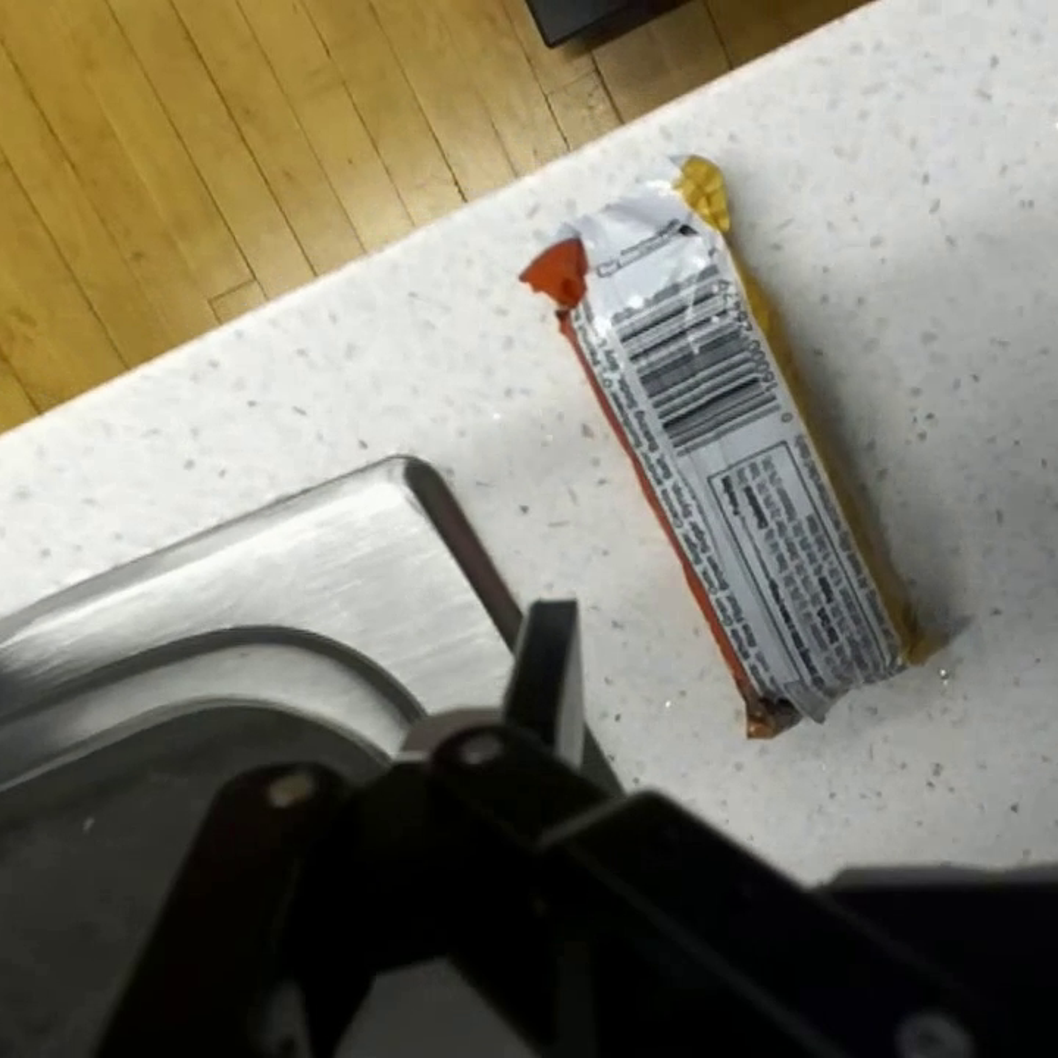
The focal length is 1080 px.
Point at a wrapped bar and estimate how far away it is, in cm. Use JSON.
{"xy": [744, 465], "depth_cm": 22.1}
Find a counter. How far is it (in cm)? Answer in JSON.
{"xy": [1039, 426], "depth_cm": 23.8}
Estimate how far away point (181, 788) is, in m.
0.283
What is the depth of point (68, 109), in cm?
108.3
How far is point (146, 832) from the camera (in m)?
0.289
